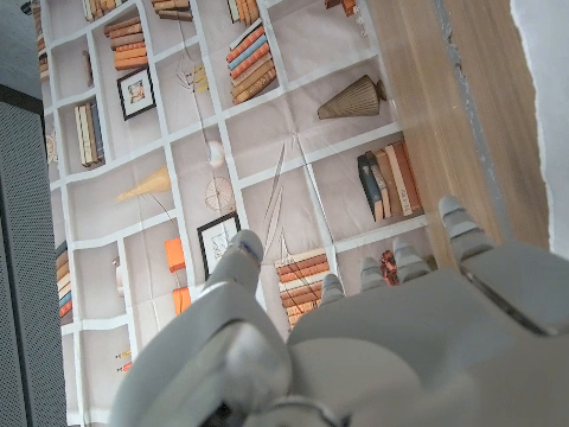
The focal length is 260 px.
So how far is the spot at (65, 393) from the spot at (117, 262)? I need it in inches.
11.4

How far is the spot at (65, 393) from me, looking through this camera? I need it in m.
0.643

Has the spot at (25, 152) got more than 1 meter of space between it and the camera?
yes

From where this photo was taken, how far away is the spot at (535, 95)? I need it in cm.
14.1

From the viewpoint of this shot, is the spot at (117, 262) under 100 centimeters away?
yes

